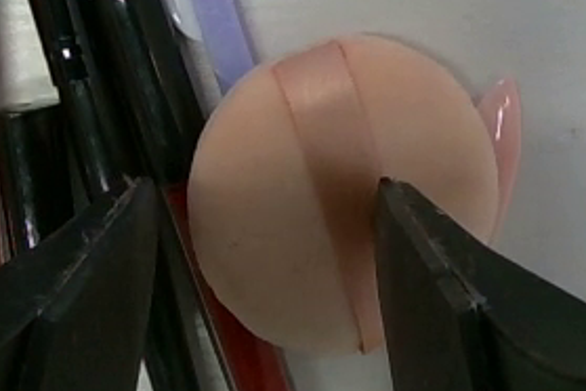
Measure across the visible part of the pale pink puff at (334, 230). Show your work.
True span ≈ 5.9 cm
Endpoints: (294, 349), (398, 43)
Apparent span = √((398 − 294)² + (349 − 43)²) = 323 px
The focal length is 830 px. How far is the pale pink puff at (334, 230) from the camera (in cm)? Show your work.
Depth = focal length × true span ÷ apparent span = 830 × 5.9 ÷ 323 = 15.2 cm
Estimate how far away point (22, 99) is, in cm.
16.4
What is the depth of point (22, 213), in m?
0.16
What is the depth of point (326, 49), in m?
0.15
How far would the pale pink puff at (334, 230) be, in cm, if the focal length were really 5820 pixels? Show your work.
Depth = focal length × true span ÷ apparent span = 5820 × 5.9 ÷ 323 = 106.3 cm
